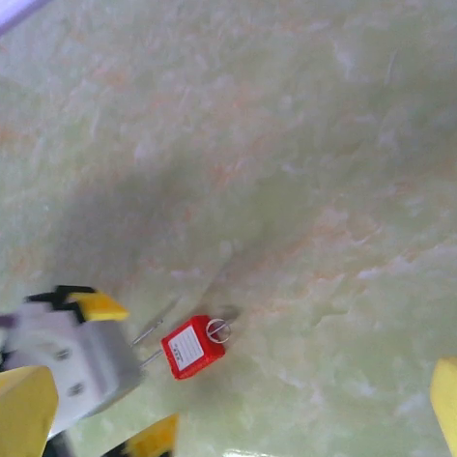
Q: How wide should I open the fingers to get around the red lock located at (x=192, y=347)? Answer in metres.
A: Maybe 0.038 metres.
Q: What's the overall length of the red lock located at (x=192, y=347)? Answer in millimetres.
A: I'd guess 57 millimetres.
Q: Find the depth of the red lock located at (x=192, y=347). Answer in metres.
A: I'd say 0.310 metres.
